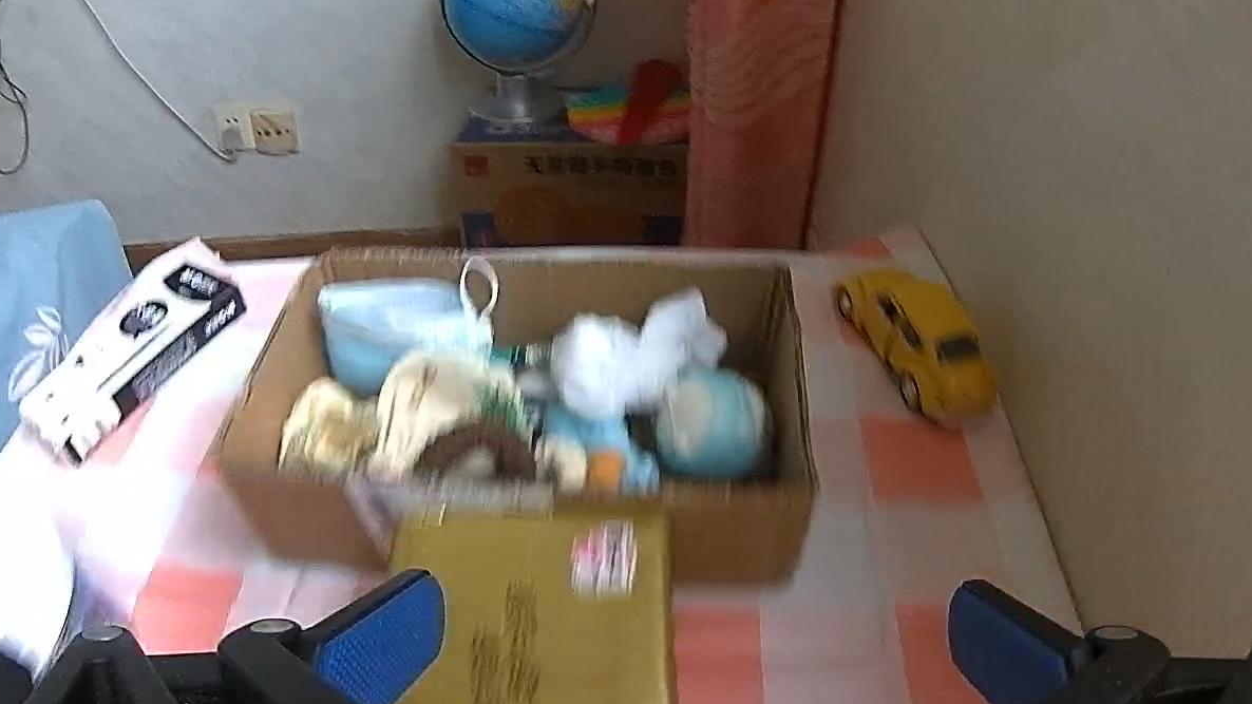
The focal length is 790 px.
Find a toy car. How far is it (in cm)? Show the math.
Pixel: (916, 326)
Endpoints: (886, 366), (964, 309)
Span in pixels = sqrt((964 - 886)**2 + (366 - 309)**2) = 97 px
Physical span ~ 5.1 cm
Distance = focal length * physical span / span in pixels = 790 * 5.1 / 97 = 41.5 cm
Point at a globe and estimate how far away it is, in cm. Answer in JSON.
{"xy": [517, 2], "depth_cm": 90.8}
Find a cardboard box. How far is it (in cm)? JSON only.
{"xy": [740, 531], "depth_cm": 27.8}
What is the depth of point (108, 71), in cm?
104.5
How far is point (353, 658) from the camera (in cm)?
9.9
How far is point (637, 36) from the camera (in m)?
1.143
